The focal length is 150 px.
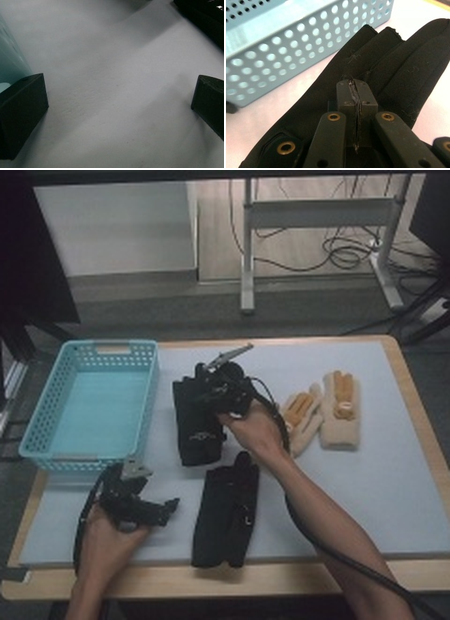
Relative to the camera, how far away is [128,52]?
0.114 metres

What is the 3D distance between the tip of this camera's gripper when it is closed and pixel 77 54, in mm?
33

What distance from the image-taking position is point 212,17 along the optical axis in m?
0.117

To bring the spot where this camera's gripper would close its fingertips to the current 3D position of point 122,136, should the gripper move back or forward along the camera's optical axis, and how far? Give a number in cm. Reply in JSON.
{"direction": "back", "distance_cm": 1.9}

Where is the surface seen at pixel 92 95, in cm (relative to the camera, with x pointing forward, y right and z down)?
(9.9, -1.3, 0.8)

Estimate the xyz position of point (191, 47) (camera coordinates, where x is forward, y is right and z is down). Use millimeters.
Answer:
(118, 62, -29)

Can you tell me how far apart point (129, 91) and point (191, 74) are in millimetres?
47

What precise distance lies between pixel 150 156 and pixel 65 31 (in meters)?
0.107

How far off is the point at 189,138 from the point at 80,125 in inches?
2.57

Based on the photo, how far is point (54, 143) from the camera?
0.284ft

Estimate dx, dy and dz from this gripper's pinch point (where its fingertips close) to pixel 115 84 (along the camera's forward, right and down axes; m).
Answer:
(-0.005, -0.001, 0.005)

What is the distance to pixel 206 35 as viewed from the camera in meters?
0.124

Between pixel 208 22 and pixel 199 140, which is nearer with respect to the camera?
pixel 199 140

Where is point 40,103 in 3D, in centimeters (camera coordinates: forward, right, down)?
(7.9, -3.7, 1.1)

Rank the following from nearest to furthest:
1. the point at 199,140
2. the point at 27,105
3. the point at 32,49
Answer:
the point at 27,105 < the point at 199,140 < the point at 32,49

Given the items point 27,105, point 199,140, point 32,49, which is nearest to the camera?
point 27,105

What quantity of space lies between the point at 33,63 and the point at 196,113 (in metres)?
0.113

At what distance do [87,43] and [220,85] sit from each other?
0.089 meters

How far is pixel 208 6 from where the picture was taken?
0.386 feet

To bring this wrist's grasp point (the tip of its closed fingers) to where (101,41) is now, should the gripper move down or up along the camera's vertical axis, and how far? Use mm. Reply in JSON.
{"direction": "up", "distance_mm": 28}

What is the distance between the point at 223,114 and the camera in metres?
0.067

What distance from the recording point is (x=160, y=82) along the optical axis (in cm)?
10.5

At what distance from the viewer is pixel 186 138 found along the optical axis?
90mm

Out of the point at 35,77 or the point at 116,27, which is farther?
the point at 116,27

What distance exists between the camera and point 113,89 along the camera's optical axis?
0.101 metres

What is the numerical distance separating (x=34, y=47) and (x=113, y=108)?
0.075 metres

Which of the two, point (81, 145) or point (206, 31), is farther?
point (206, 31)
